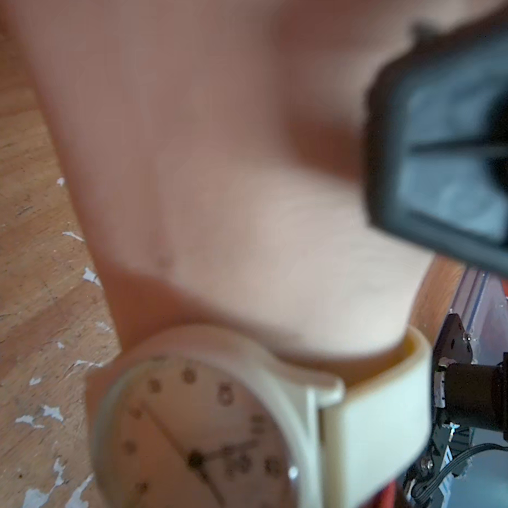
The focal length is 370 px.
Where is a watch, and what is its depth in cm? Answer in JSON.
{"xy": [242, 456], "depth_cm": 5.1}
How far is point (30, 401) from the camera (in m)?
0.164
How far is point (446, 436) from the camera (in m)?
0.403
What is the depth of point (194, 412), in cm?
5.1
